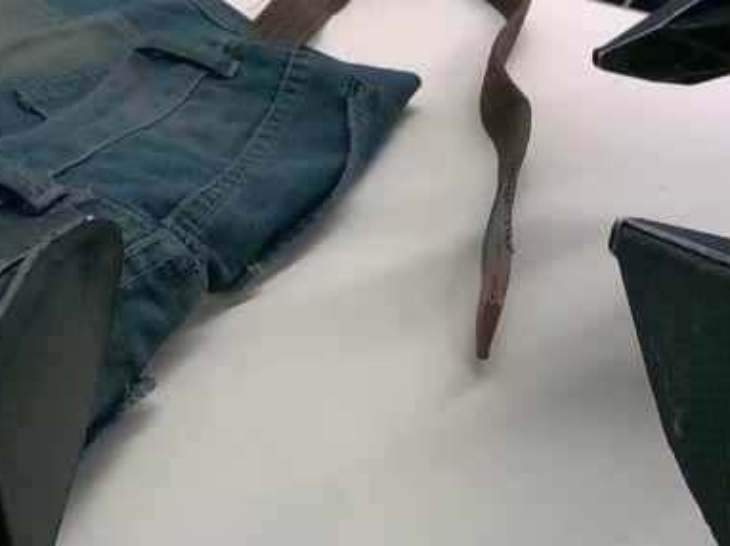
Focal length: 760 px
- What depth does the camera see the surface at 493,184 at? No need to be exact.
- 34 centimeters.
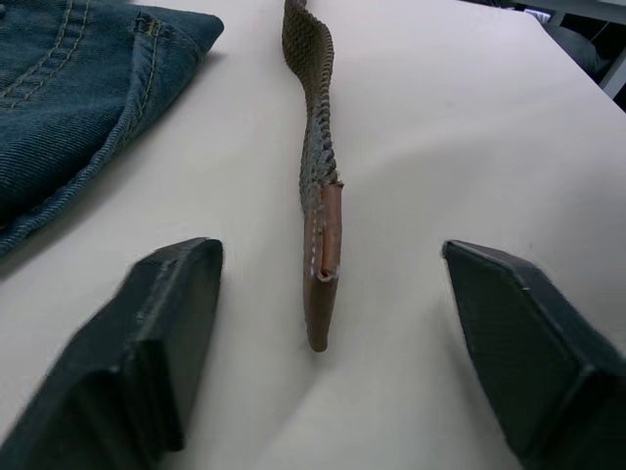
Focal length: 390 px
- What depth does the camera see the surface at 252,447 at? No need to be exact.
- 8 centimeters.
